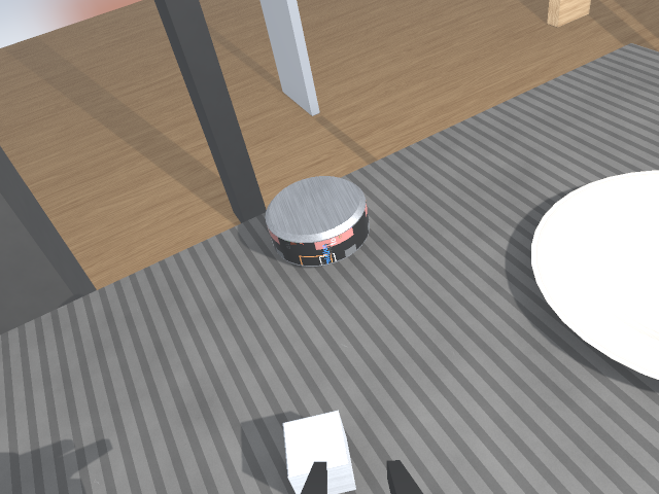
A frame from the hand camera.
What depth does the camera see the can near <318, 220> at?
Maybe 44.1 cm.
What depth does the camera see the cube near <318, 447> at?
Maybe 30.2 cm.
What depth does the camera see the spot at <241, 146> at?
Maybe 170.0 cm.
